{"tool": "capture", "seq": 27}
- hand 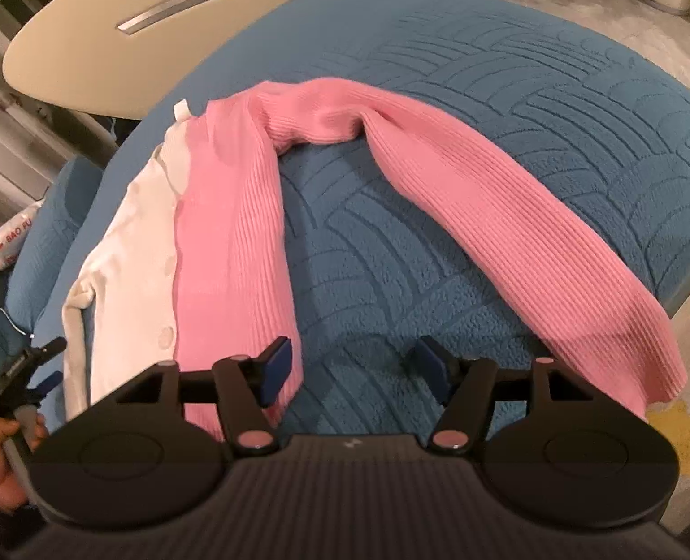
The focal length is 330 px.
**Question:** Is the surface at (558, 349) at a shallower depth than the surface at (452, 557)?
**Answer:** no

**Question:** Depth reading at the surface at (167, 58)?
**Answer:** 0.774 metres

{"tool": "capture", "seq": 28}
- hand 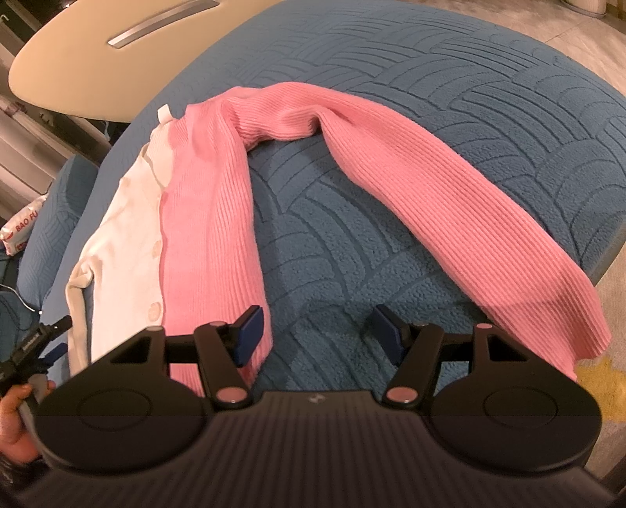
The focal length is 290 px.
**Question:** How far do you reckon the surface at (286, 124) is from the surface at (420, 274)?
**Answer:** 0.170 metres

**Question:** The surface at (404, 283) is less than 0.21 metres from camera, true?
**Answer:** yes

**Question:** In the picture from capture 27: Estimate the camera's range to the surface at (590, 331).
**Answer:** 0.103 metres

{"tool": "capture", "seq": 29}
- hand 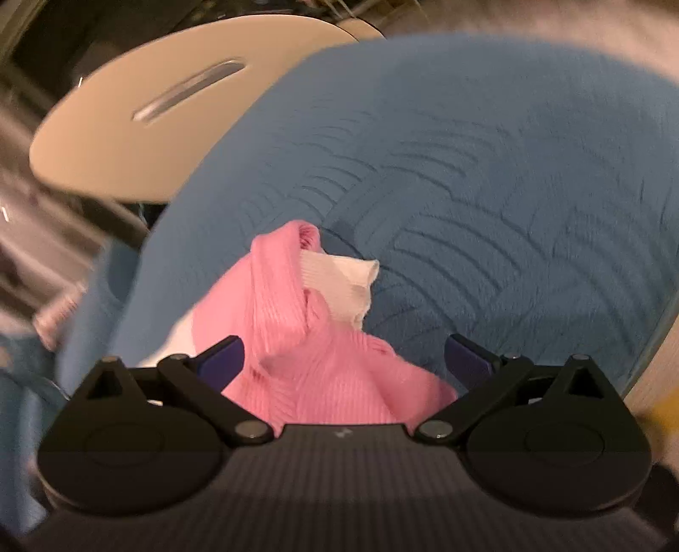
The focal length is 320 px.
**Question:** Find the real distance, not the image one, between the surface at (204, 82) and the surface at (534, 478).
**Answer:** 1.246 metres

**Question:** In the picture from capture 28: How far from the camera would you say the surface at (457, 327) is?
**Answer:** 0.139 metres

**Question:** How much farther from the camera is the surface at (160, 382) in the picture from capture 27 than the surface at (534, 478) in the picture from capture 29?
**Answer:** 0.042 metres

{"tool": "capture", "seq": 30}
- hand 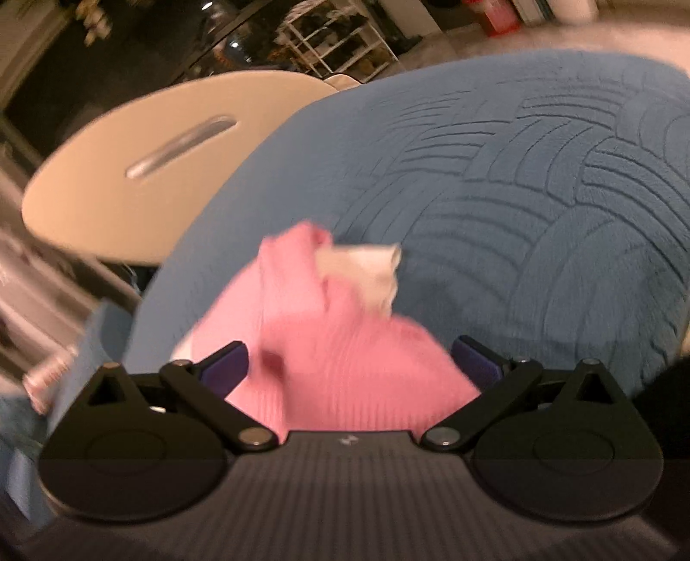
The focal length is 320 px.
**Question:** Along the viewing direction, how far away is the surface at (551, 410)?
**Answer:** 0.060 metres

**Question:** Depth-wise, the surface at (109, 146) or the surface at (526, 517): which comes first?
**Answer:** the surface at (526, 517)

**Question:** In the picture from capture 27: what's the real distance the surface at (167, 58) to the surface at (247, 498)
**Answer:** 1.172 metres

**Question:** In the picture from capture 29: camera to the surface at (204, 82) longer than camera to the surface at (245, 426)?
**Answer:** yes

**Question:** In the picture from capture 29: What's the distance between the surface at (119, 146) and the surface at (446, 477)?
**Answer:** 1.311 metres

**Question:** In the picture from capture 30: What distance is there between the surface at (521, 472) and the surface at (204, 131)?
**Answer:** 1.231 metres

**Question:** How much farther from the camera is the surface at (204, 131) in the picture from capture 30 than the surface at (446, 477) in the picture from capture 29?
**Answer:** 0.924 metres

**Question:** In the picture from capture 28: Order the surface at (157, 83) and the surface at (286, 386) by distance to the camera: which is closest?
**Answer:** the surface at (286, 386)

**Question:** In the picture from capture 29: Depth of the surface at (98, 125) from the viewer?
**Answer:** 0.783 metres

